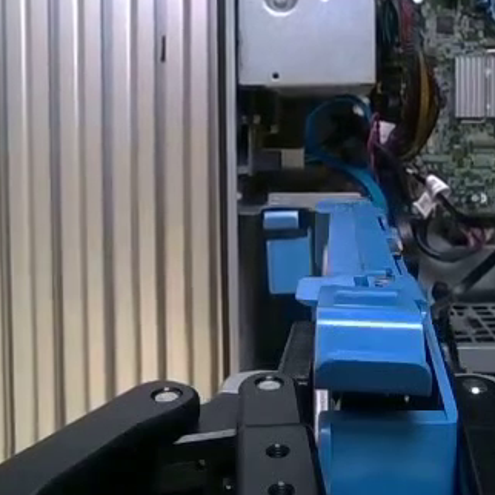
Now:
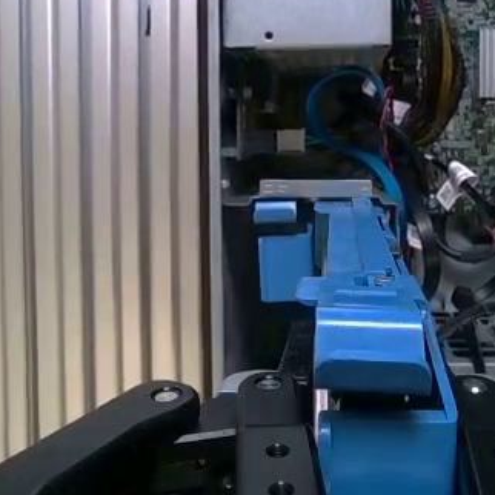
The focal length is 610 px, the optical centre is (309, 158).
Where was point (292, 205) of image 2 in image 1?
[295, 214]
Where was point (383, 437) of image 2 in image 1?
moved
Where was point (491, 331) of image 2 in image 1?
[465, 321]
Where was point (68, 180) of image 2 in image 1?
[92, 190]
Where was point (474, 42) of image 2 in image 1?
[451, 68]
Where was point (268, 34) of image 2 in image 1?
[275, 75]
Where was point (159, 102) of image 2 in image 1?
[173, 120]
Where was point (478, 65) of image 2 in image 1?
[455, 89]
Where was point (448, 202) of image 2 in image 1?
[425, 209]
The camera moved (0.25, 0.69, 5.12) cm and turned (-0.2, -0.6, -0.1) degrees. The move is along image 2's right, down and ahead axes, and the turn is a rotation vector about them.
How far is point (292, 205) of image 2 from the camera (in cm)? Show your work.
In image 1: (295, 214)
Lens distortion: small
With the camera's turn undone = (295, 214) rotated by (0.2, 0.6, 0.1) degrees = (301, 212)
Shift in x = 301 - 292 = 9 px, too small to triangulate
Estimated depth ≈ 23.6 cm
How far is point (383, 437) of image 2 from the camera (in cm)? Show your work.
In image 1: it moved, so can't triangulate
Estimated depth ≈ 9.9 cm
